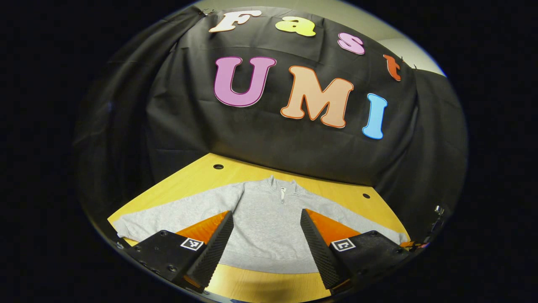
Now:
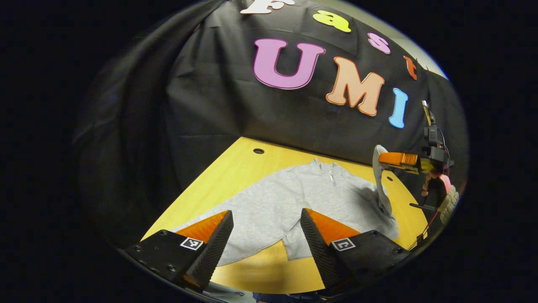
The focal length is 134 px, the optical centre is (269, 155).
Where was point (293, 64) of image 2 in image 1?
[246, 80]
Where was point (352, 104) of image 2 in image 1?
[312, 117]
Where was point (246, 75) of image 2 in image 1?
[208, 94]
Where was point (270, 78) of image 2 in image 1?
[226, 96]
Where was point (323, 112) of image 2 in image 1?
[281, 128]
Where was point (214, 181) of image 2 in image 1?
[167, 189]
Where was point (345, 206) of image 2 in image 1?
[283, 226]
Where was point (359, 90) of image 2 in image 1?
[321, 100]
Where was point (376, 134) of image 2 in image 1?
[347, 147]
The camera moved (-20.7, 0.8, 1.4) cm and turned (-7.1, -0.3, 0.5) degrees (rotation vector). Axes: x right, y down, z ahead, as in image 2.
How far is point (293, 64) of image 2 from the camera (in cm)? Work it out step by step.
Same point in image 1: (246, 80)
Lens distortion: too large to triangulate
Depth: about 46.9 cm
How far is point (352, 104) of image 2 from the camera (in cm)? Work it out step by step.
Same point in image 1: (312, 117)
Lens distortion: too large to triangulate
Depth: about 52.9 cm
